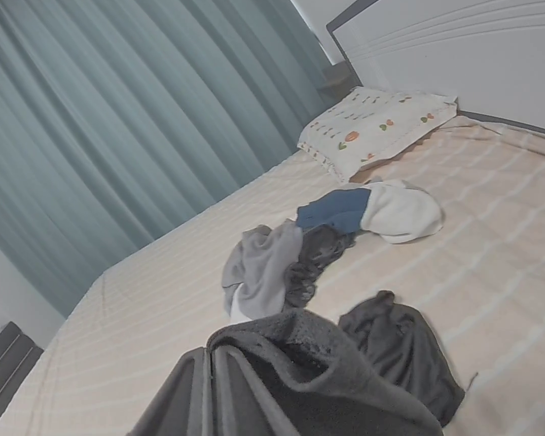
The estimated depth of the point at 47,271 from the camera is 1.90 meters.
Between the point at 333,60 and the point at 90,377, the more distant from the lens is the point at 333,60.
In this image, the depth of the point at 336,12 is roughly 1.00 meters.
